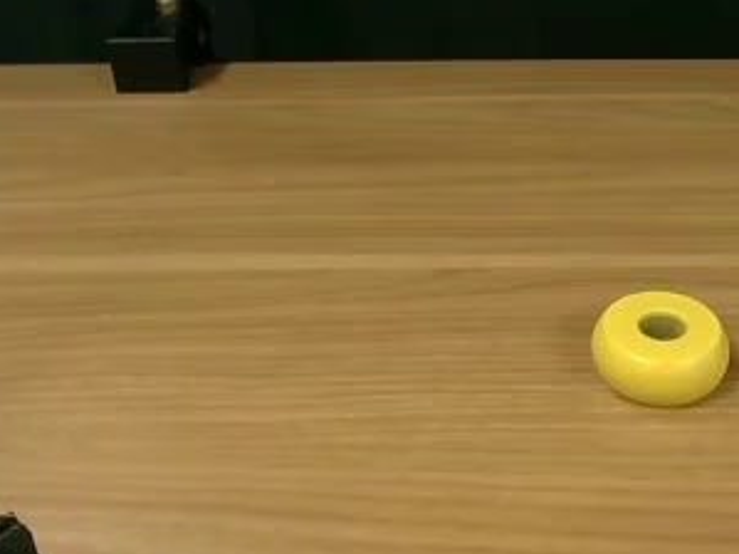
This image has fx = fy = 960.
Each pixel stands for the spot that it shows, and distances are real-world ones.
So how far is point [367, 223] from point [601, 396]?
~15.6 cm
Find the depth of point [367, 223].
~45.3 cm
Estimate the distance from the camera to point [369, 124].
~54.1 cm
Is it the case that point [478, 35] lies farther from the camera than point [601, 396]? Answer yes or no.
yes
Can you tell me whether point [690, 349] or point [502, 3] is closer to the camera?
point [690, 349]
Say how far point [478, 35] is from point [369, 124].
~19.4 cm
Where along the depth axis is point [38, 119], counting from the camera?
~58.3 cm
